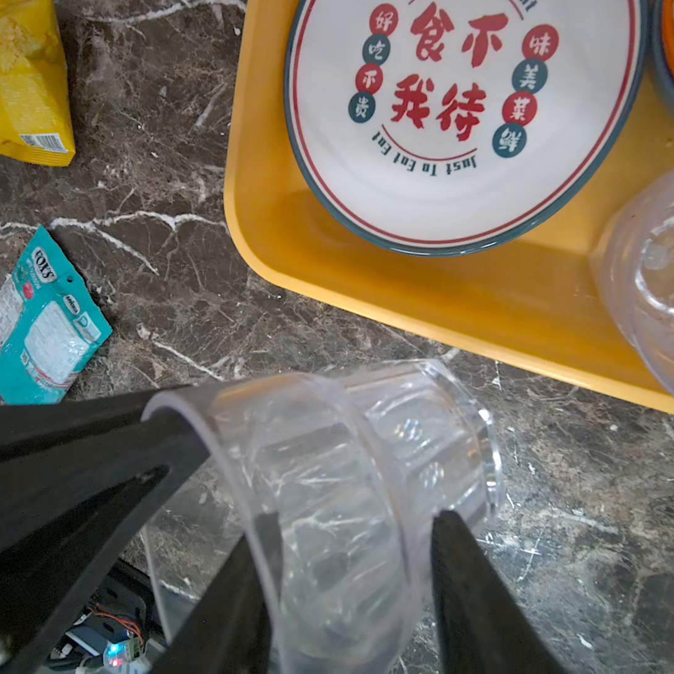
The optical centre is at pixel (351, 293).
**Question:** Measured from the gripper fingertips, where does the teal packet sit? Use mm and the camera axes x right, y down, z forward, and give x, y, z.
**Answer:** (-296, -23, 306)

